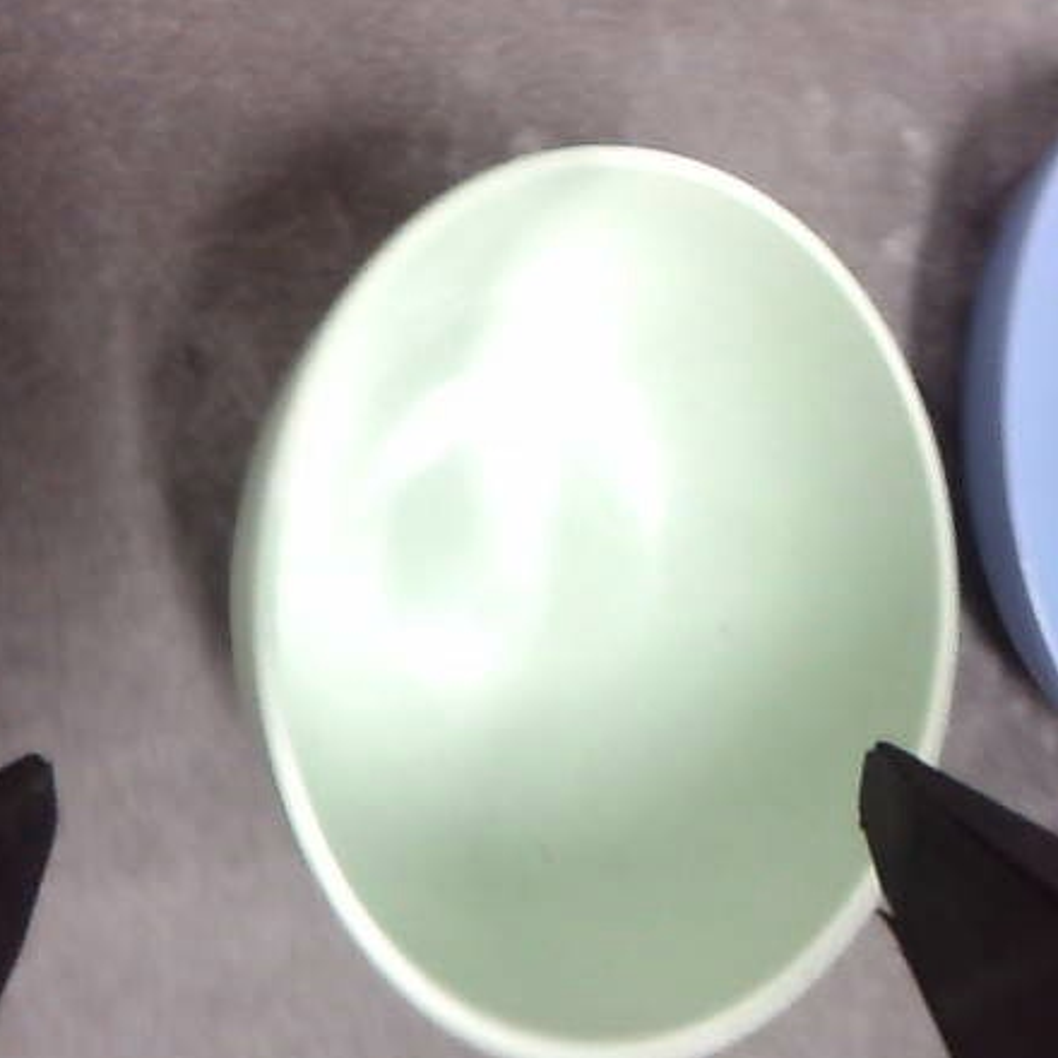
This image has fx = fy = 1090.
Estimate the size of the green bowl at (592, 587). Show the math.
True size: about 13.8 cm
Opposite edges: (455, 190), (753, 1025)
Size in pixels = sqrt((753 - 455)^2 + (1025 - 190)^2) = 887 px
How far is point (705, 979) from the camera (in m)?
0.178
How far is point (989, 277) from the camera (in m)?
0.278
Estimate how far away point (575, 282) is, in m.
0.201
